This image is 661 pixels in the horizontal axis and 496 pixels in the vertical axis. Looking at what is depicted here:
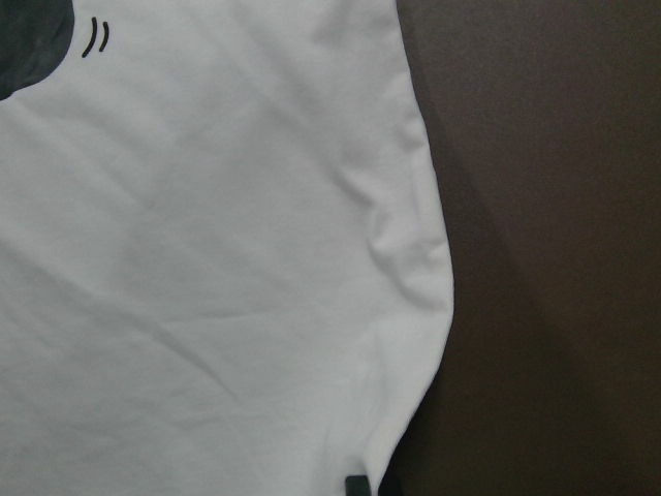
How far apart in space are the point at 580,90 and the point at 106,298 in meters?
0.245

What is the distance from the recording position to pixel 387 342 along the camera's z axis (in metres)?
0.215

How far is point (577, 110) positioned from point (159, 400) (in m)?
0.238

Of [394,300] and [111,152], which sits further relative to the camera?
[111,152]

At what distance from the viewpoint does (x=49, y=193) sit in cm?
25.0

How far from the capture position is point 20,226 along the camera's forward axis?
0.252 meters

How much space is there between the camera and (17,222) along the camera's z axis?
0.253 meters

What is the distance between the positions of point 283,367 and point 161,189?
107 millimetres

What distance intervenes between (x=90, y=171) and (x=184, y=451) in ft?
0.490

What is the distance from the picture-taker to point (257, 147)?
231 mm

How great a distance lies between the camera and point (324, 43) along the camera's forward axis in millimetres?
227

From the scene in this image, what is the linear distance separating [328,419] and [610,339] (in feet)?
0.420

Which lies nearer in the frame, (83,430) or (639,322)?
(639,322)

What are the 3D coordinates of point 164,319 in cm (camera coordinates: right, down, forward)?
(-8.3, 3.7, 23.8)

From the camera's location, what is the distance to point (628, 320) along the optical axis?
0.202 metres

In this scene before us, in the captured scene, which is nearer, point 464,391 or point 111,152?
point 464,391

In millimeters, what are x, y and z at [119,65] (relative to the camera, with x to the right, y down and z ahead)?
(-109, -93, 244)

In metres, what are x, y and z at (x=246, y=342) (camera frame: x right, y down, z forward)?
(-0.041, 0.046, 0.230)

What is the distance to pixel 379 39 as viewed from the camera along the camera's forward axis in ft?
0.732

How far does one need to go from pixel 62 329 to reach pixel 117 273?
0.140ft

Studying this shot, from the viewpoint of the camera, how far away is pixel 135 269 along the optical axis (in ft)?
0.790
